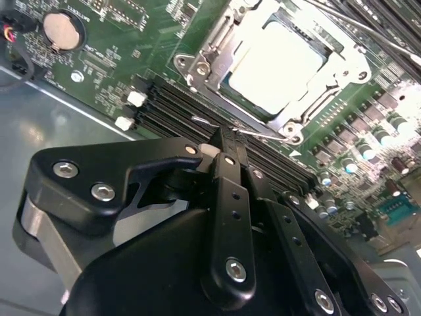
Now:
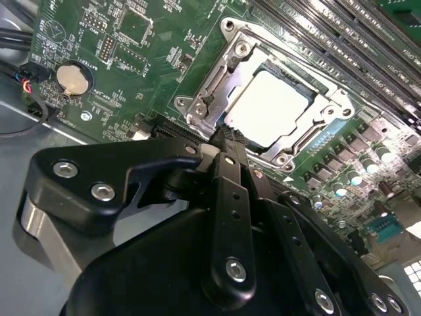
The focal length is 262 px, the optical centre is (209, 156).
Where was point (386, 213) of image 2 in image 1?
[398, 192]
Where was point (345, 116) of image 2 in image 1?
[360, 80]
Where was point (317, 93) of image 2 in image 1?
[332, 51]
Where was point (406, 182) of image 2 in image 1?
[420, 158]
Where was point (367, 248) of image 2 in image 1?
[376, 230]
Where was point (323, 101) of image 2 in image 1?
[338, 61]
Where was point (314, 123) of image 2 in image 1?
[327, 88]
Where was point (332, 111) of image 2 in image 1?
[347, 73]
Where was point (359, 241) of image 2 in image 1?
[368, 223]
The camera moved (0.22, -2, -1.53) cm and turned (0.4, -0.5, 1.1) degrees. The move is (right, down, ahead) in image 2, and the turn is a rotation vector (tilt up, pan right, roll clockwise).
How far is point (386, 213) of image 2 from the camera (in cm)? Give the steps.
Same point in image 1: (398, 192)
Lens distortion: small
With the camera's turn undone = (398, 192) rotated by (-0.4, 0.5, -1.1) degrees = (402, 190)
Shift in y = 190 - 213 = -23 px
Pixels from centre = 190 - 156 = 34 px
Depth = (focal length * move down - pixels from centre * move ahead) / shift = (262 * (-2) - 34 * (-1.53)) / (-23) = (-524 - (-52.02)) / (-23) = -471.98 / (-23) = 20.5 cm
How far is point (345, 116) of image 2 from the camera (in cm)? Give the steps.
Same point in image 1: (360, 80)
Lens distortion: small
With the camera's turn undone = (360, 80) rotated by (-0.4, 0.5, -1.1) degrees = (361, 79)
Shift in y = 79 - 116 = -37 px
Pixels from centre = 79 - 156 = -77 px
Depth = (focal length * move down - pixels from centre * move ahead) / shift = (262 * (-2) - (-77) * (-1.53)) / (-37) = (-524 - 117.81) / (-37) = -641.81 / (-37) = 17.3 cm
